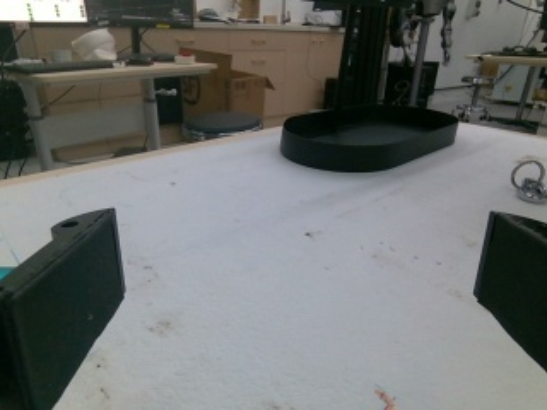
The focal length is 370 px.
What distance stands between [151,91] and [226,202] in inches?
70.76

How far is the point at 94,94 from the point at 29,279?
2274 mm

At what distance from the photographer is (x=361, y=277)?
0.761ft

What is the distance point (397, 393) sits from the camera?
156 mm

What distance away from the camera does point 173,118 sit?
2532 mm

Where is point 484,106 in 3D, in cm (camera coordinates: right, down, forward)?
(212.0, -98.9, 377.7)

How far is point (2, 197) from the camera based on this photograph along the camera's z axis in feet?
1.060

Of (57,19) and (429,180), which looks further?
(57,19)

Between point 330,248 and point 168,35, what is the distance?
2.375 metres

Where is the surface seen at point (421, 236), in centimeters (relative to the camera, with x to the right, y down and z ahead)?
(11.1, 2.4, 28.2)

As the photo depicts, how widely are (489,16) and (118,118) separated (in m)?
3.824

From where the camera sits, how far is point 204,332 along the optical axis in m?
0.184

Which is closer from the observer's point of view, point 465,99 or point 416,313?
point 416,313

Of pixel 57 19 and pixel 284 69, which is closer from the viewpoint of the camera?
pixel 57 19

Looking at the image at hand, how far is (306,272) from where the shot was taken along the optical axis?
0.770 ft

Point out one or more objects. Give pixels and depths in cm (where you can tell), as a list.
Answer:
- tray [370,135]: 55.3 cm
- small metal ring [529,181]

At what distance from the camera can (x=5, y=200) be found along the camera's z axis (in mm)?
316

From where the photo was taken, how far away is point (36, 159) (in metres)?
2.294
